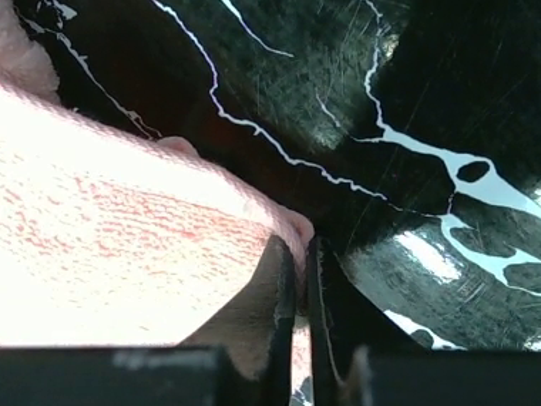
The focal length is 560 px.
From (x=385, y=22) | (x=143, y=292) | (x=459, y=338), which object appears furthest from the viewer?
(x=143, y=292)

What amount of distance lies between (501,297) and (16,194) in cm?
13.0

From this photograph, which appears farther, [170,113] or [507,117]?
[170,113]

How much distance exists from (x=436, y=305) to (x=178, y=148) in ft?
0.259

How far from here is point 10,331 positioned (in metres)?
0.209

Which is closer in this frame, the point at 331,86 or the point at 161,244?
the point at 331,86

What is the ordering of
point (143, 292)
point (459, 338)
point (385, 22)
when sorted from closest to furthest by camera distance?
point (385, 22) < point (459, 338) < point (143, 292)

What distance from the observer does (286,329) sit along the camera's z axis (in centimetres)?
8.9

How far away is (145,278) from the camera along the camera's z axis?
16.6 cm

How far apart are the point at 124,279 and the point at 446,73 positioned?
0.111m

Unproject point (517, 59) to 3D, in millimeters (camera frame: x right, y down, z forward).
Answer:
(44, -26, 95)

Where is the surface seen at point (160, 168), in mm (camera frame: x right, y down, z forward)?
(-27, -9, 139)

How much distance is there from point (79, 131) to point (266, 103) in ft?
0.151

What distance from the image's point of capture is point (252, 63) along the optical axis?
4.81 inches

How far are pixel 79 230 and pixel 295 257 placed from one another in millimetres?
66

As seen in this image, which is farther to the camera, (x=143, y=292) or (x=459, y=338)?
(x=143, y=292)

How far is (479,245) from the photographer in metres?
0.126

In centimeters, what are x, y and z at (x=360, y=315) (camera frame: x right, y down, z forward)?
(1.5, 1.8, 9.1)

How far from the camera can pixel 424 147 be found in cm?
11.6

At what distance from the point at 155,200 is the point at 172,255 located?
0.018 m

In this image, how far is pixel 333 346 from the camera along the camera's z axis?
0.256ft

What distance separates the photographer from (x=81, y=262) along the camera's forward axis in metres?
0.168

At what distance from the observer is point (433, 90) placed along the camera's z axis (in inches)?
4.19
